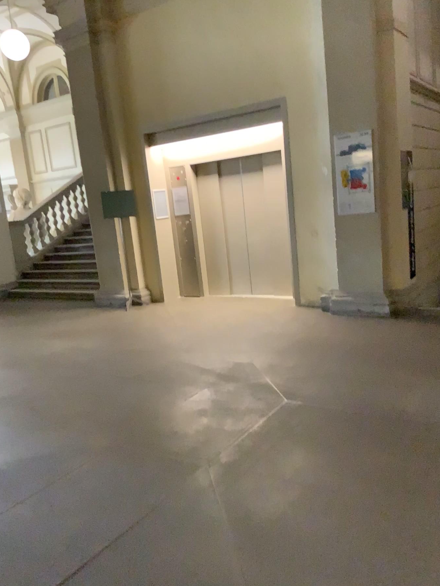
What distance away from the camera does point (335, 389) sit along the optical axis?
13.0 feet

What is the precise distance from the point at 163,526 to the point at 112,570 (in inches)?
13.1

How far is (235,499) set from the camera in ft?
8.62

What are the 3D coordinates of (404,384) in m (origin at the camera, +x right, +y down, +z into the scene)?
(1.38, 0.69, 3.90)

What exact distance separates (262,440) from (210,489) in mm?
595

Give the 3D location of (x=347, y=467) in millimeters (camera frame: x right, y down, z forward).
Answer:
(691, 947, 2821)

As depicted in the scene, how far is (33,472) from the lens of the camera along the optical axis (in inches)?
124

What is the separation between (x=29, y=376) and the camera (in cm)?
496

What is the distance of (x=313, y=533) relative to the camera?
2.31 meters

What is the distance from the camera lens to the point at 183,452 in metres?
3.19

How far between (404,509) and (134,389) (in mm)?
2536

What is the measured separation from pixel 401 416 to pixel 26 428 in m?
2.64

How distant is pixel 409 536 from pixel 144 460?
5.12 feet

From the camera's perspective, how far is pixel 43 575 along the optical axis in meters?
2.21

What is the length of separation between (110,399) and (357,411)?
6.41 ft

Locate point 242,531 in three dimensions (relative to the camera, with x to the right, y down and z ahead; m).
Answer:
(0.10, 1.09, 2.37)

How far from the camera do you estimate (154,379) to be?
180 inches

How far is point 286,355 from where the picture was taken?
4883 millimetres
